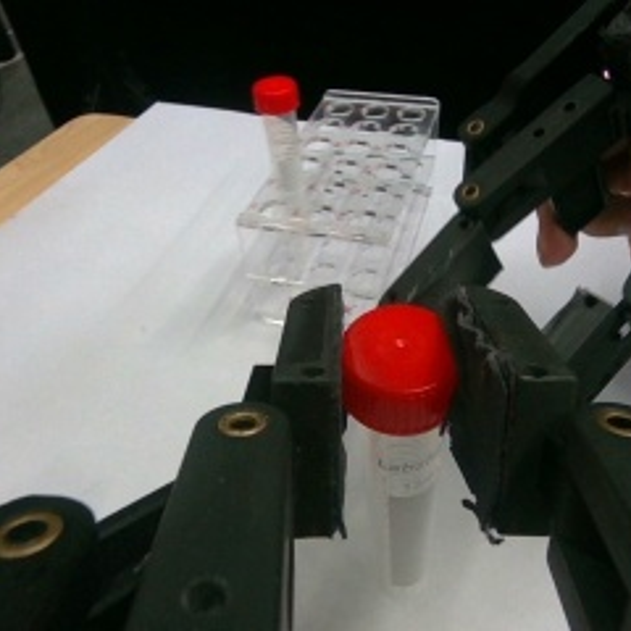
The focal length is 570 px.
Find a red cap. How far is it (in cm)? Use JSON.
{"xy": [400, 369], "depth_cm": 8.2}
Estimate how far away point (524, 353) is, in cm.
7.5
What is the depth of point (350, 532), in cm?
24.7
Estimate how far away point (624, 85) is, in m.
0.157
